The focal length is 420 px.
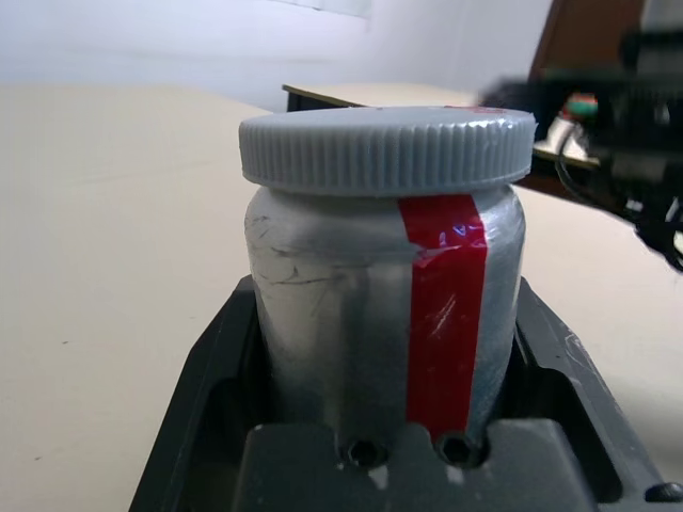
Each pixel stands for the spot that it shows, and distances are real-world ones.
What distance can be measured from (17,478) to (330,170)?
18.0 centimetres

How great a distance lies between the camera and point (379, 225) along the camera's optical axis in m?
0.067

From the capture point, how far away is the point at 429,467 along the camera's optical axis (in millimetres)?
58

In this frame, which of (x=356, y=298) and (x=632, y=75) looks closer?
(x=356, y=298)

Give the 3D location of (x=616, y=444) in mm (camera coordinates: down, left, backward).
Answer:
(28, -42, -64)

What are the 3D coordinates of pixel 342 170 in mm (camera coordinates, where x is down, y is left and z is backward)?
(-14, 0, -65)

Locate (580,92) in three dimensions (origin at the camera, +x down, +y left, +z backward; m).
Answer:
(-0.078, -0.112, -0.196)

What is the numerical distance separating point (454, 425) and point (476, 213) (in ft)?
0.132

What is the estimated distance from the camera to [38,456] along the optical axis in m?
0.167

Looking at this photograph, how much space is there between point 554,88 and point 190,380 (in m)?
0.203

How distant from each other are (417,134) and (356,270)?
2.3 cm

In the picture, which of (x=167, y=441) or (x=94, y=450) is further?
(x=94, y=450)

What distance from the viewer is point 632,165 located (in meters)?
0.198

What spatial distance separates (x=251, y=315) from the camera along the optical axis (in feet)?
0.314

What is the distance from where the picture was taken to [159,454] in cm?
6.7

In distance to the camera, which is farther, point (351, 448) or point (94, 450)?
point (94, 450)

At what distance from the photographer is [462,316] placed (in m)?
0.071

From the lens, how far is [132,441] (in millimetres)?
180

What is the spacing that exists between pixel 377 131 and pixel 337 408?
0.167 feet

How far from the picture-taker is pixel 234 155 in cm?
58.7

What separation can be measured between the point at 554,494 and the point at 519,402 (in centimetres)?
3.2
